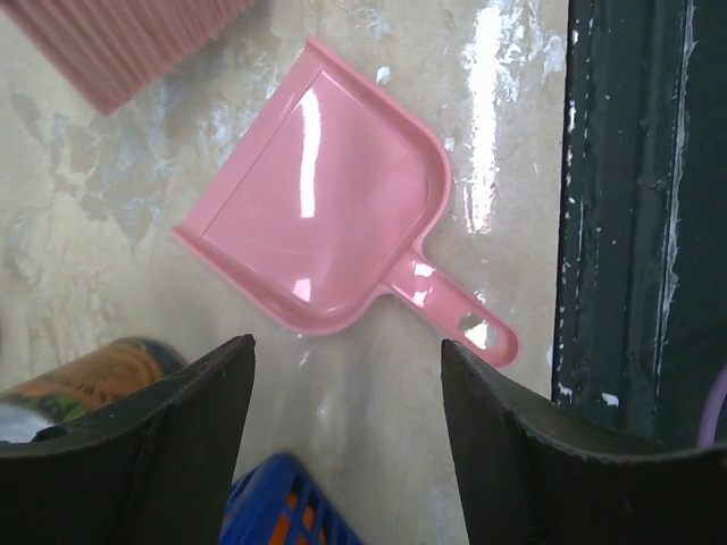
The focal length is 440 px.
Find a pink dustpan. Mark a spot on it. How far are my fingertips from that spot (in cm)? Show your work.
Where the fingertips would meet: at (346, 349), depth: about 14.8 cm
Pink dustpan: at (316, 216), depth: about 27.5 cm
Ahead = object depth - fingertip depth = 27.5 - 14.8 = 12.7 cm
Right of the fingertips: about -2.6 cm
Down from the fingertips: about -6.1 cm
Straight-line distance = sqrt(ahead^2 + right^2 + down^2) = sqrt(12.7^2 + (-2.6)^2 + (-6.1)^2) = 14.3 cm
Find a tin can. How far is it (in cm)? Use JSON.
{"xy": [125, 366], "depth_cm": 24.4}
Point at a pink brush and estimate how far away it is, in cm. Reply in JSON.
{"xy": [109, 45], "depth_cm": 19.7}
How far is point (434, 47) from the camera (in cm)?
26.0
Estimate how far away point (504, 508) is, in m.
0.080
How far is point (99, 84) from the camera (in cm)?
20.5
